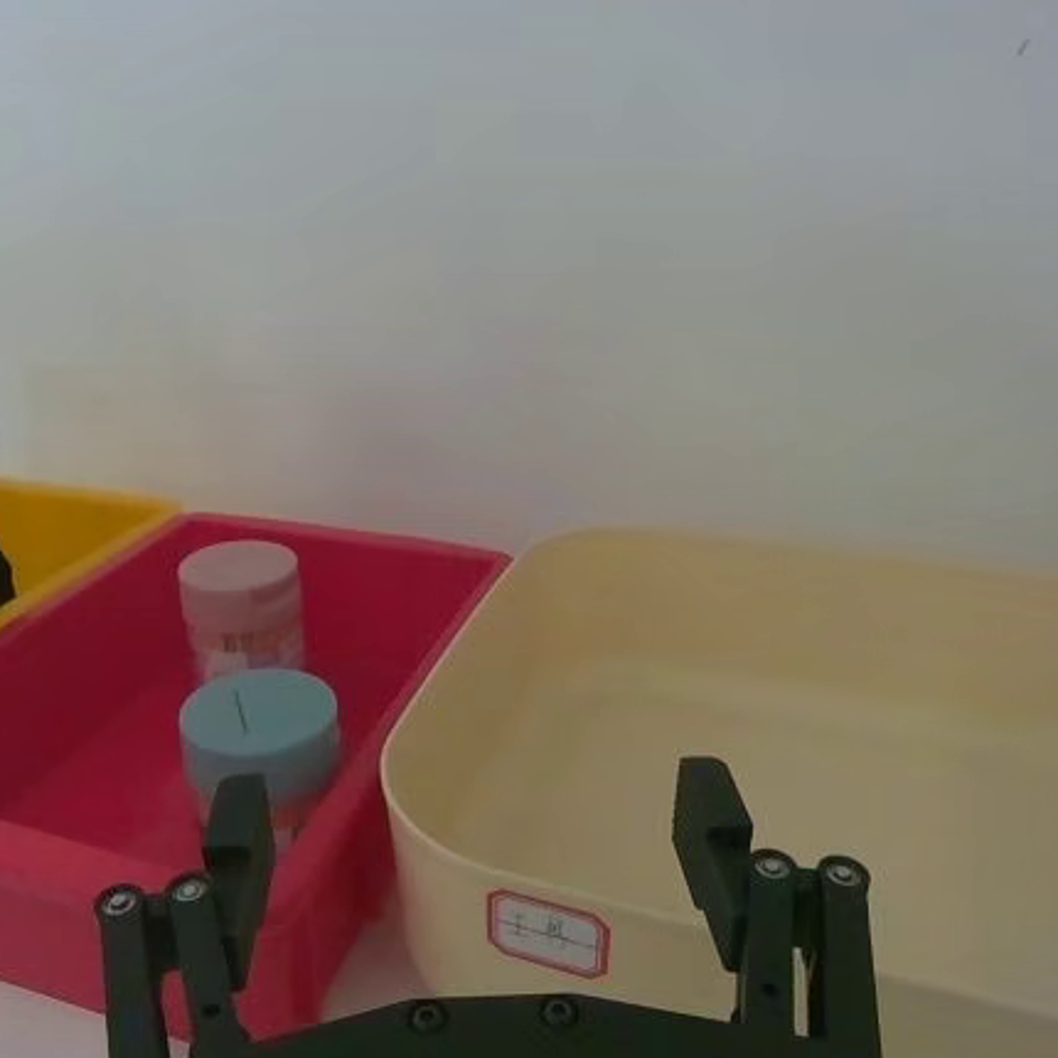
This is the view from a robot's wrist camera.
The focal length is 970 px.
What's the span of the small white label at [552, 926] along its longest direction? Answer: 3.2 cm
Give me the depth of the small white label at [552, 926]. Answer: 24.2 cm
